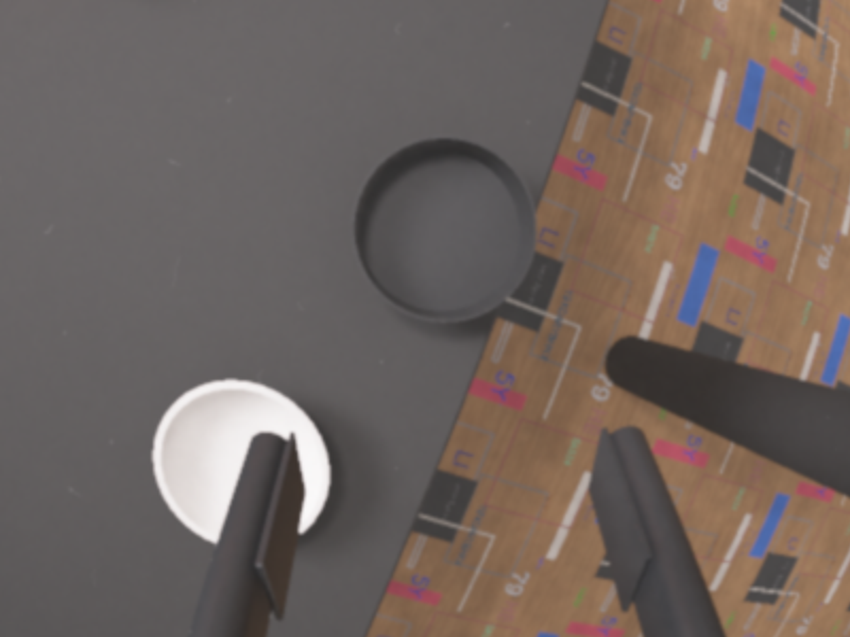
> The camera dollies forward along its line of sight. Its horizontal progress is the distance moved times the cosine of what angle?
83°
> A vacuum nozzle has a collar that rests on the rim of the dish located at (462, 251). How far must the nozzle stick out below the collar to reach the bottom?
2 cm
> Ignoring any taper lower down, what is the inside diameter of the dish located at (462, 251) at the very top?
8 cm
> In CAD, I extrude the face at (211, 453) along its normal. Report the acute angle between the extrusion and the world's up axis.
2°
